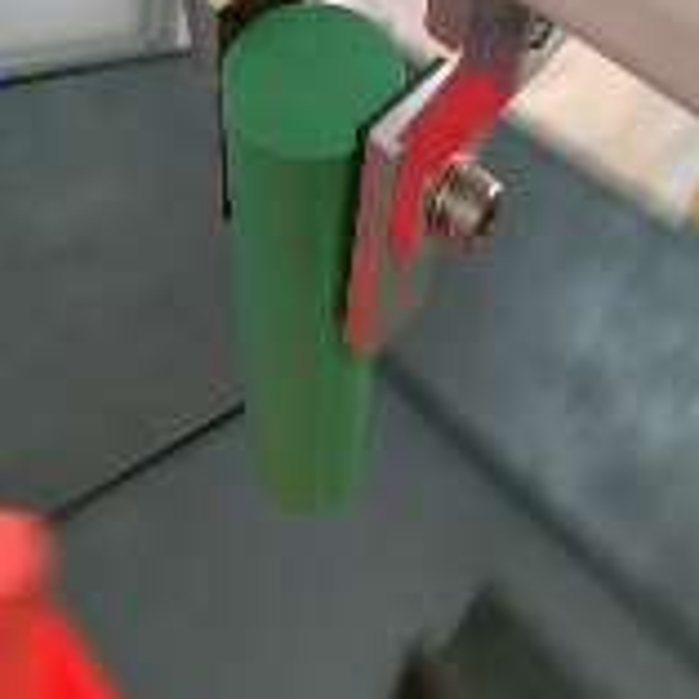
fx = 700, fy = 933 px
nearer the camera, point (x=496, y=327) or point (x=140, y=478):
point (x=140, y=478)
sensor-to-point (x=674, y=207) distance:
27 inches
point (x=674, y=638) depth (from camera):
20 inches
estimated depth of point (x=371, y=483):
21 inches
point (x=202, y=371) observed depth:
20 inches
